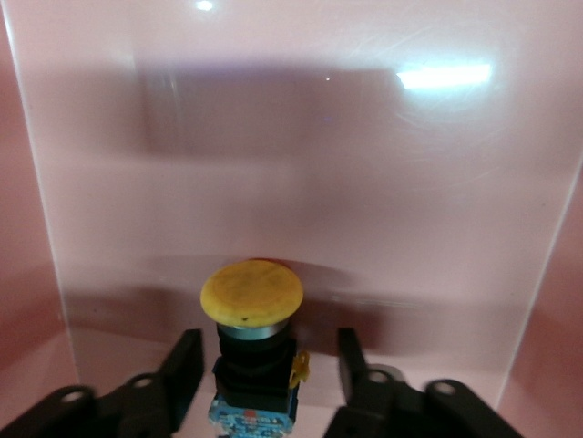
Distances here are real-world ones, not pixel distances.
distance pixel column 299, row 30 to pixel column 516, row 36 - 0.07 m
distance pixel column 548, row 214 to pixel column 257, row 298 - 0.11 m
distance pixel column 249, row 82 to pixel column 557, row 50 - 0.10 m
estimated depth of pixel column 257, row 298 - 0.13 m
